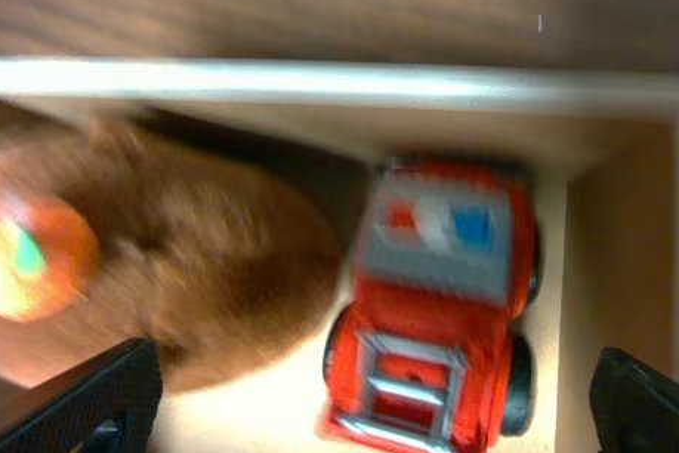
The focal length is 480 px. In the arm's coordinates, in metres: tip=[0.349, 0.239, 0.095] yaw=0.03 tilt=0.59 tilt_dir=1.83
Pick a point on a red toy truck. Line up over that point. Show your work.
Red toy truck: at (426, 360)
Spot straight below the gripper: (392, 350)
Error right in the picture ≈ 0.010 m
Error up in the picture ≈ -0.003 m
Picture right, in the arm's axes = (cos(yaw), sin(yaw)) = (cos(0.03), sin(0.03)) = (1.000, 0.030)
Picture up, in the arm's axes = (-sin(yaw), cos(yaw)) = (-0.030, 1.000)
Move = error right × picture right + error up × picture up = 0.010 × (1.000, 0.030) + (-0.003) × (-0.030, 1.000) = (0.010, -0.003) m
Target = tip + move = (0.349, 0.239) + (0.010, -0.003) = (0.359, 0.236) m
Distance to move = √(0.010² + (-0.003)²) = 0.010 m
Already lined up (within 0.02 m)? 0.010 < 0.02, so yes
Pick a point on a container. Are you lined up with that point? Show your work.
Container: at (611, 133)
Spot straight below the gripper: (392, 350)
Error right in the picture ≈ 0.058 m
Error up in the picture ≈ 0.056 m
Picture right, in the arm's axes = (cos(yaw), sin(yaw)) = (cos(0.03), sin(0.03)) = (1.000, 0.030)
Picture up, in the arm's axes = (-sin(yaw), cos(yaw)) = (-0.030, 1.000)
Move = error right × picture right + error up × picture up = 0.058 × (1.000, 0.030) + 0.056 × (-0.030, 1.000) = (0.056, 0.058) m
Target = tip + move = (0.349, 0.239) + (0.056, 0.058) = (0.405, 0.297) m
Distance to move = √(0.056² + 0.058²) = 0.081 m
Lined up (within 0.02 m)? 0.081 ≥ 0.02, so no
